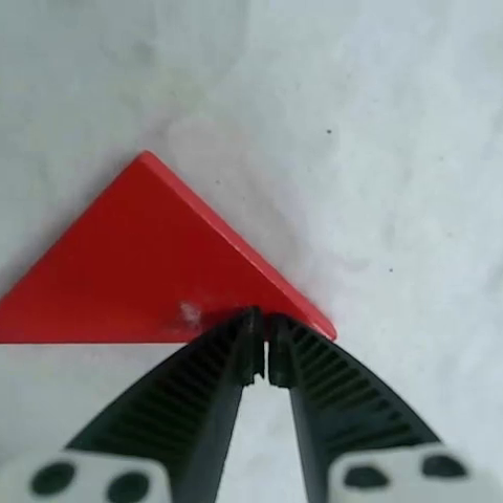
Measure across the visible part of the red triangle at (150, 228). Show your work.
Actual size ≈ 5.0 cm
Endpoints: (150, 153), (151, 342)
Apparent size = √((151 - 150)² + (342 - 153)²) = 189 px
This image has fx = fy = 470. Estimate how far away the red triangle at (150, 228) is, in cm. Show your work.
Depth = focal length · actual size / apparent size = 470 · 5.0 / 189 = 12.4 cm
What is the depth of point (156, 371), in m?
0.100
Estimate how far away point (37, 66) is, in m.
0.110
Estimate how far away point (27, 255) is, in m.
0.124
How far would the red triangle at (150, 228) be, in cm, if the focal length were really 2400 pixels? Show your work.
Depth = focal length · actual size / apparent size = 2400 · 5.0 / 189 = 63.5 cm
